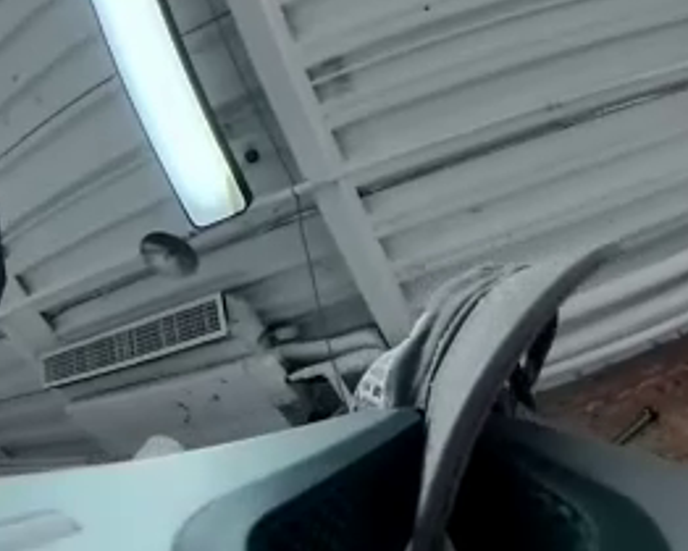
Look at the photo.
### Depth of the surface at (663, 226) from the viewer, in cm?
143.0 centimeters.

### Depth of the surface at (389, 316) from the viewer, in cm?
159.6 centimeters.

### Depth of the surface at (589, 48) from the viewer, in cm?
110.6 centimeters.

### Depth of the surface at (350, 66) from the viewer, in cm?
127.4 centimeters.

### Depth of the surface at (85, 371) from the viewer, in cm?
179.7 centimeters.

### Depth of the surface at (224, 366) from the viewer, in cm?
165.4 centimeters.

